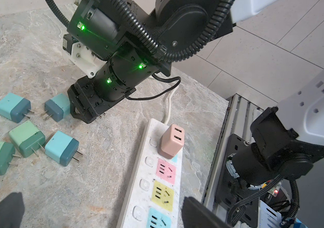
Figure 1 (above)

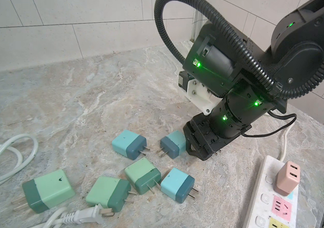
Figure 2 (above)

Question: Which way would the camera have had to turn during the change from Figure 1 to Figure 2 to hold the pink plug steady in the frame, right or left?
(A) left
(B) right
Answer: B

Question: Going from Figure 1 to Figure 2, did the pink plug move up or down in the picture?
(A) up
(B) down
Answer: B

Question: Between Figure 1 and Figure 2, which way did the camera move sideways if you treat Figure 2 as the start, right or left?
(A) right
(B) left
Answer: A

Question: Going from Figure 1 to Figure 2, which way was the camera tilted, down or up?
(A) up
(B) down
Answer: A

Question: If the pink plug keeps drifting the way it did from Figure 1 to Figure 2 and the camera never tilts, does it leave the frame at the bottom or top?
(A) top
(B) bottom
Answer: B

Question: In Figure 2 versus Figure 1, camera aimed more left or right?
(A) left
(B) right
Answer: A

